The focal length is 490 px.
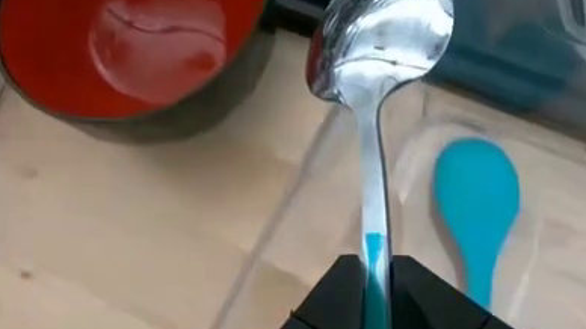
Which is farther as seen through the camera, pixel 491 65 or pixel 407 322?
pixel 491 65

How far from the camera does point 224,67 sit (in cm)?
17.7

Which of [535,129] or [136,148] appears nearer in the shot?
[535,129]

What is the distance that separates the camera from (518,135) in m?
0.217

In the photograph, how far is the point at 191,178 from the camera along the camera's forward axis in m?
0.238

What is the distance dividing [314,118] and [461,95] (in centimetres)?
7.0

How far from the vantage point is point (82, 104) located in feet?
0.674

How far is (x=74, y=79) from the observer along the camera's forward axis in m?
0.213

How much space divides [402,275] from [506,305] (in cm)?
12.9

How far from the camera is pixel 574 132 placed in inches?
8.34

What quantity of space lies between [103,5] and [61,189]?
0.297 ft

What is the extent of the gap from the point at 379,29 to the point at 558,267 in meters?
0.141

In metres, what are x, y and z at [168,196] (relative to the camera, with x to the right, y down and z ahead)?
(-0.059, 0.016, 0.236)

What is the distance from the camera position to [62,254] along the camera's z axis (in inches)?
9.26

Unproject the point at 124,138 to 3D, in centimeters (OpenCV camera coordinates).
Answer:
(-6.5, -1.0, 19.4)

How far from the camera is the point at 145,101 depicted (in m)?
0.217

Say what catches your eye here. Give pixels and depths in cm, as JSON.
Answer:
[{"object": "silver spoon", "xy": [381, 32], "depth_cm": 11.8}]

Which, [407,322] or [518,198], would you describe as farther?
[518,198]
